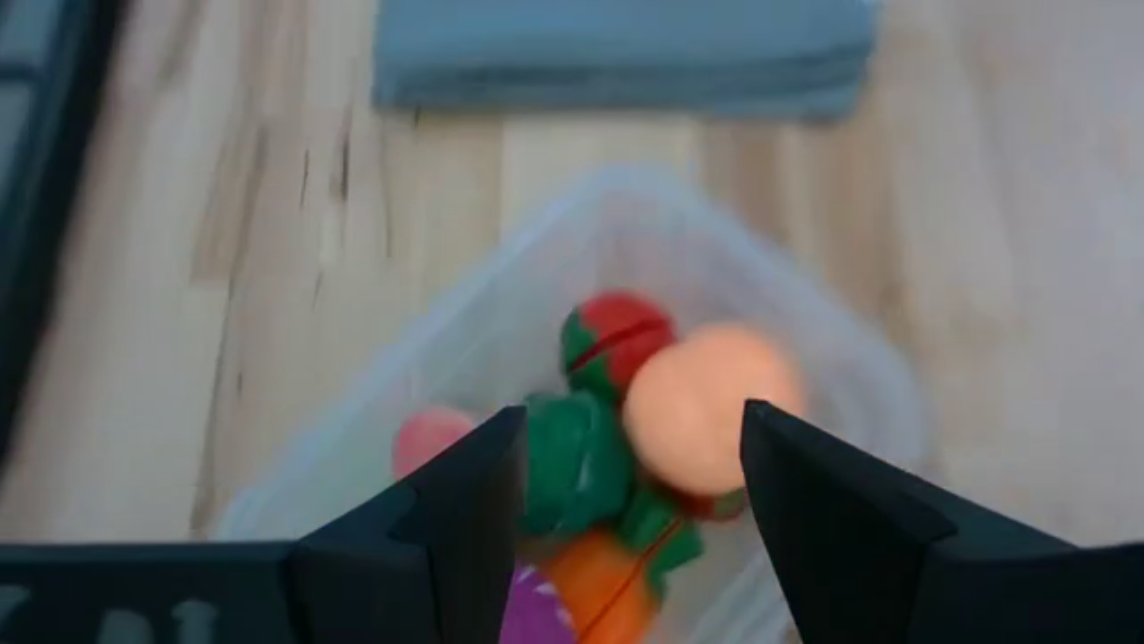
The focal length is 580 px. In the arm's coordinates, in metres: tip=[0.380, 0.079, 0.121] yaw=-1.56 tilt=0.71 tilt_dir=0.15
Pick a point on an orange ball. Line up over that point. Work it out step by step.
Orange ball: pixel (696, 410)
Going straight down, the gripper lands at: (640, 473)
Gap right in the image ≈ 0.017 m
Gap up in the image ≈ 0.016 m
Image right, in the arm's axes = (cos(yaw), sin(yaw)) = (cos(-1.56), sin(-1.56)) = (0.011, -1.000)
Image up, in the arm's axes = (-sin(yaw), cos(yaw)) = (1.000, 0.011)
Move = gap right × image right + gap up × image up = 0.017 × (0.011, -1.000) + 0.016 × (1.000, 0.011) = (0.016, -0.017) m
Target = tip + move = (0.380, 0.079) + (0.016, -0.017) = (0.396, 0.062) m
Distance to move = √(0.016² + (-0.017)²) = 0.023 m
Lined up before the move (within 0.02 m)? 0.023 ≥ 0.02, so no
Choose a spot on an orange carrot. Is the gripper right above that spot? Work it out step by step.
Orange carrot: pixel (594, 591)
Going straight down, the gripper lands at: (640, 473)
Gap right in the image ≈ -0.014 m
Gap up in the image ≈ -0.034 m
Image right, in the arm's axes = (cos(yaw), sin(yaw)) = (cos(-1.56), sin(-1.56)) = (0.011, -1.000)
Image up, in the arm's axes = (-sin(yaw), cos(yaw)) = (1.000, 0.011)
Move = gap right × image right + gap up × image up = -0.014 × (0.011, -1.000) + (-0.034) × (1.000, 0.011) = (-0.034, 0.014) m
Target = tip + move = (0.380, 0.079) + (-0.034, 0.014) = (0.346, 0.093) m
Distance to move = √((-0.034)² + 0.014²) = 0.037 m
Lined up (within 0.02 m)? 0.037 ≥ 0.02, so no
